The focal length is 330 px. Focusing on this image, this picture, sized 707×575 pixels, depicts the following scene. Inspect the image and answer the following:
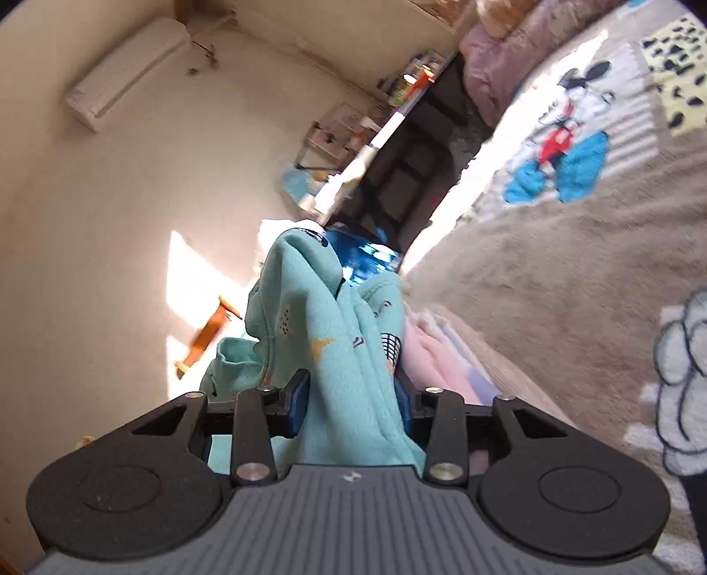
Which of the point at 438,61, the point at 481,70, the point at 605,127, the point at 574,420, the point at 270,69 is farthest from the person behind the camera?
the point at 270,69

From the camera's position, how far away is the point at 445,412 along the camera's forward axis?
0.263 ft

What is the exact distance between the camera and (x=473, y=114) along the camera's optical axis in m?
1.125

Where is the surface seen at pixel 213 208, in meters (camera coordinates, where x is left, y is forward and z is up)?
(0.669, 1.476, 0.438)

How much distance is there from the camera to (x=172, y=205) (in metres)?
1.425

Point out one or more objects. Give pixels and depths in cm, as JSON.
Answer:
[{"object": "wall air conditioner", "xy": [128, 71], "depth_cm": 121.6}, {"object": "brown cartoon-mouse blanket", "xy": [553, 283], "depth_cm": 24.1}]

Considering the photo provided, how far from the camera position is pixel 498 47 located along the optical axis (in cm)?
71.7

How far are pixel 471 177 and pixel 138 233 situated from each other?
4.931ft

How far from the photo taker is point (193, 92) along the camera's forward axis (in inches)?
58.04

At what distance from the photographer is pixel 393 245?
48.80 inches

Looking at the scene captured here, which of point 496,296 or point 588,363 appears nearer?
point 588,363

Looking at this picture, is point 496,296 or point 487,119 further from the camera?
point 487,119

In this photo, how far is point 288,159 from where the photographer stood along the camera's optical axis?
1576 mm

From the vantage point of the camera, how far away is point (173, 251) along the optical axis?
1415 millimetres

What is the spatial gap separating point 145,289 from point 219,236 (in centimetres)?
45.0

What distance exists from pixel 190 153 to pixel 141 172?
287mm

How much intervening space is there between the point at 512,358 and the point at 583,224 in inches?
5.51

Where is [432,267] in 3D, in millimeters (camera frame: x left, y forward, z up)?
(-132, 519, 50)
